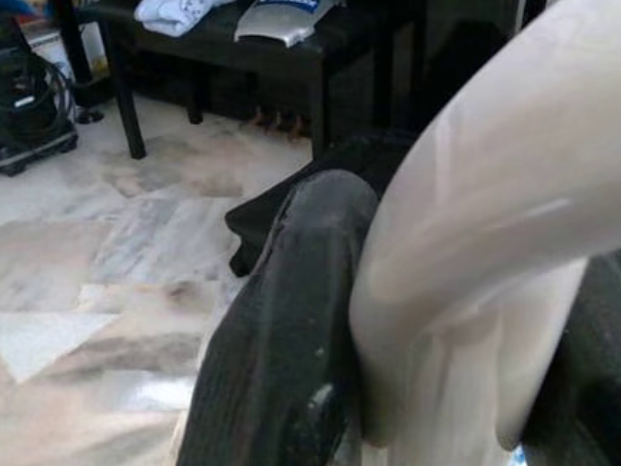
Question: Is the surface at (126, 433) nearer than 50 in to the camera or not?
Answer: yes

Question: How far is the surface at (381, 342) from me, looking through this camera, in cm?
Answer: 6.3 cm

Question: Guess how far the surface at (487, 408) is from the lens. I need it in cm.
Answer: 6.5 cm

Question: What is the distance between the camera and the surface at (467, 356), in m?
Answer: 0.061 m

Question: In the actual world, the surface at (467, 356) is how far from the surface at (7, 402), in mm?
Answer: 1112 mm

